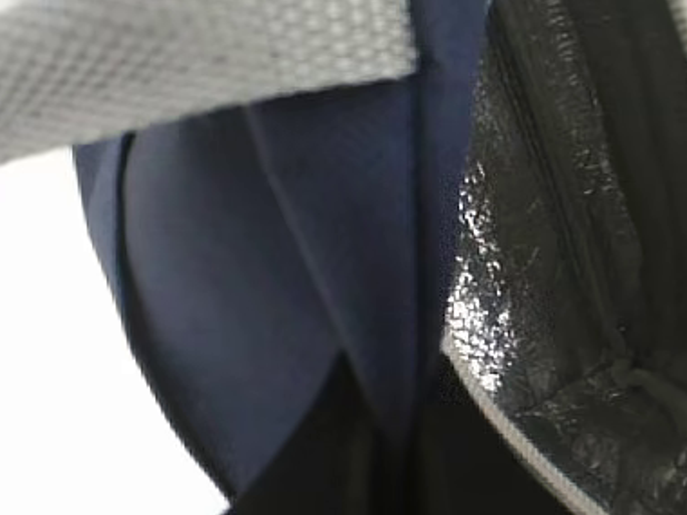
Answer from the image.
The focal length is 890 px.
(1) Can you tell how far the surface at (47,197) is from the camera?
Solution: About 28.1 centimeters
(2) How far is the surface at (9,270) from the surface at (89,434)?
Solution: About 5.9 centimeters
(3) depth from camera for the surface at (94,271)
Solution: About 28.7 centimeters
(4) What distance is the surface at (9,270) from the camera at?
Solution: About 28.3 centimeters
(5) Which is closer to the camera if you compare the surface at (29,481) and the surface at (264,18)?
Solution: The surface at (264,18)
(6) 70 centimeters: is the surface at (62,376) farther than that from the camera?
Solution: No
